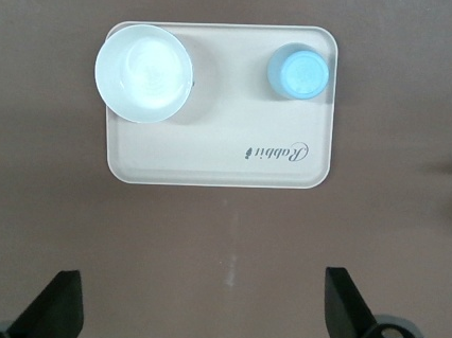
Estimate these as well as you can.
fingers -> the tray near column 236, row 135: lateral, vertical, depth, in centimeters? right 1.6 cm; up 0.8 cm; forward 40.3 cm
Is the light blue cup near column 297, row 69 right of the gripper or left of it? right
how much further does the gripper need to advance to be level with the light blue cup near column 297, row 69
Answer in centimeters. 30.2 cm
